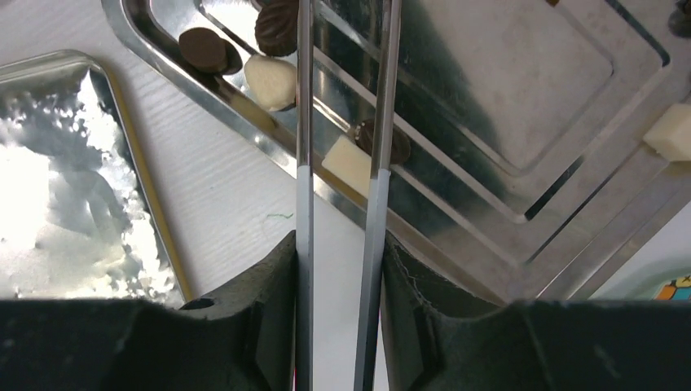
Is the silver metal tray at pixel [534, 195] neither left of the centre nor in the exact middle of the photo?
Yes.
Would the silver metal tray at pixel [534, 195] sit on the left once the photo is rotated through 180 degrees?
Yes.
